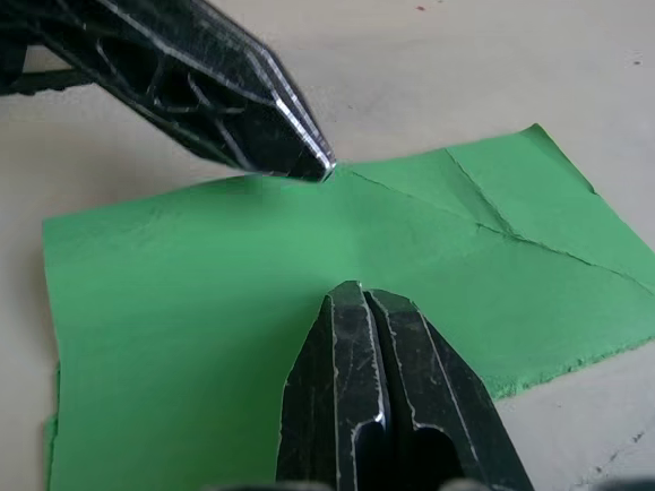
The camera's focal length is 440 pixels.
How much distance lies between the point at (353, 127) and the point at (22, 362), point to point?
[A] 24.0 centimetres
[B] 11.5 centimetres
B
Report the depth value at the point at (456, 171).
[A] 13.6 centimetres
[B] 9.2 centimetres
A
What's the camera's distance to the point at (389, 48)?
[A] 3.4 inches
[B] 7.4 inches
B
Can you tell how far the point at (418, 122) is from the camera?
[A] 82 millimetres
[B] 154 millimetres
B
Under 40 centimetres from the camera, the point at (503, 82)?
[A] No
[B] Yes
B
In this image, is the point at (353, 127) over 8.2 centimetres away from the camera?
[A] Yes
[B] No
A
